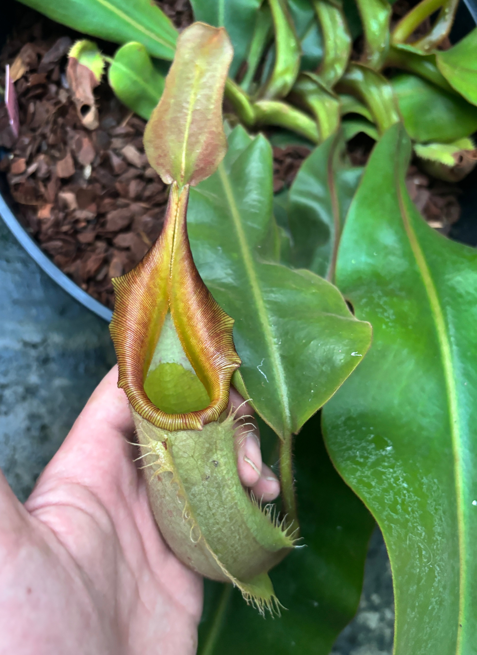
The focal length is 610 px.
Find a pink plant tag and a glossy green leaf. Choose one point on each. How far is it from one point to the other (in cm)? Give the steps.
Pink plant tag: pixel (12, 102), depth: about 44.4 cm
Glossy green leaf: pixel (269, 293), depth: about 33.0 cm
Offset in the image plane: about 23.2 cm
Depth offset = 44.4 - 33.0 = 11.4 cm
Total distance = sqrt(offset in the image plane^2 + depth offset^2) = sqrt(23.2^2 + 11.4^2) = 25.8 cm
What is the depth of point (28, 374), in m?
0.500
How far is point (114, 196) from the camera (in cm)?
47.1
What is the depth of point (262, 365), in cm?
31.0
